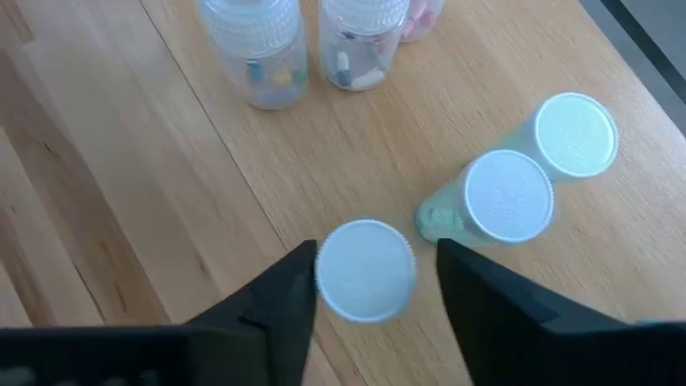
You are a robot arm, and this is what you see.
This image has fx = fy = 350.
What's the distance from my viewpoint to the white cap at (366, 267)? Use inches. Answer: 3.5 inches
